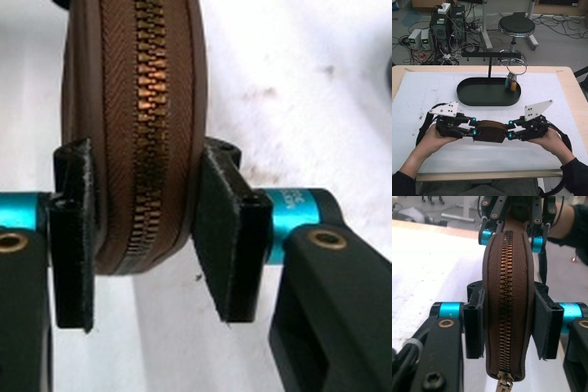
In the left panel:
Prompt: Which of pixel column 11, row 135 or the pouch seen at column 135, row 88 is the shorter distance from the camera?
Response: the pouch seen at column 135, row 88

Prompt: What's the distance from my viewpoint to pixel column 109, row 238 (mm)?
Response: 112 mm

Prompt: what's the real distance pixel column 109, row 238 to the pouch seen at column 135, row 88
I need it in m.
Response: 0.039 m

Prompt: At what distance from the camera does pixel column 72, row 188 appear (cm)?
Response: 8.7 cm

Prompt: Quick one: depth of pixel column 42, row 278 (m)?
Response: 0.063 m

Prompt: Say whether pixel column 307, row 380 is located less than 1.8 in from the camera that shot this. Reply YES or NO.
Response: NO

